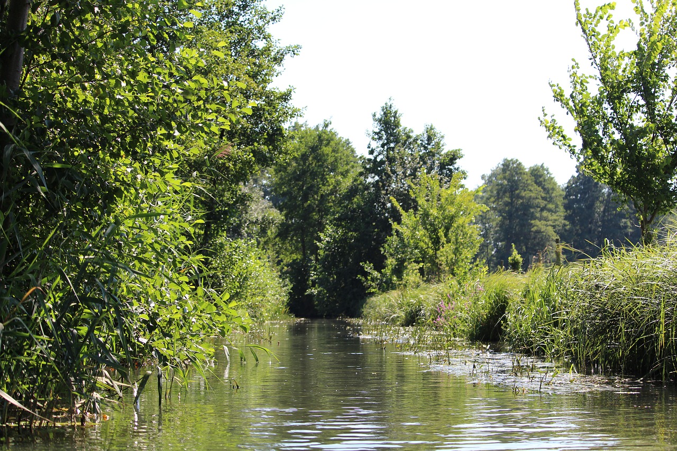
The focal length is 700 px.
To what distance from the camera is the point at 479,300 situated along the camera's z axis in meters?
16.1

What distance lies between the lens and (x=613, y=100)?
619 inches

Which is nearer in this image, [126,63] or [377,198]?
[126,63]

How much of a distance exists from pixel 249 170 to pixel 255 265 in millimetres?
3676

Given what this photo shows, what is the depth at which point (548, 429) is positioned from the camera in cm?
612

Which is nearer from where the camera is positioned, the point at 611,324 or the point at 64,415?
the point at 64,415

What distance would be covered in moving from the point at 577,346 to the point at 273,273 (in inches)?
1330

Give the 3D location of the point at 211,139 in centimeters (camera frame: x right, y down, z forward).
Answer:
(-130, -88, 717)

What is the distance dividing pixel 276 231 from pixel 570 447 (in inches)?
2056

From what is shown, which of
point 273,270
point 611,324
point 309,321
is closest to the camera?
point 611,324

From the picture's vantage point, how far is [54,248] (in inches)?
230

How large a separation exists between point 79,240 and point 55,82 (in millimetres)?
1429

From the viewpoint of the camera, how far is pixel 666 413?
6758 mm

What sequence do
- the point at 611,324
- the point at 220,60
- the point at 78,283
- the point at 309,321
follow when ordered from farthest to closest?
the point at 309,321 > the point at 220,60 > the point at 611,324 > the point at 78,283

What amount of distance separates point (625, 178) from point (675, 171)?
3.24 ft

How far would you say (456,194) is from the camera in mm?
28625

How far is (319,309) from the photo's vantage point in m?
50.6

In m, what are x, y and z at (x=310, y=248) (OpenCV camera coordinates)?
(-2.36, 1.94, 59.41)

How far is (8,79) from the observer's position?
247 inches

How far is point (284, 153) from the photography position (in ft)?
98.3

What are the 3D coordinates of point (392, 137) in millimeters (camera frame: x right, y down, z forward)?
(4095, -6697, 53250)

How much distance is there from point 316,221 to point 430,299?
37908mm
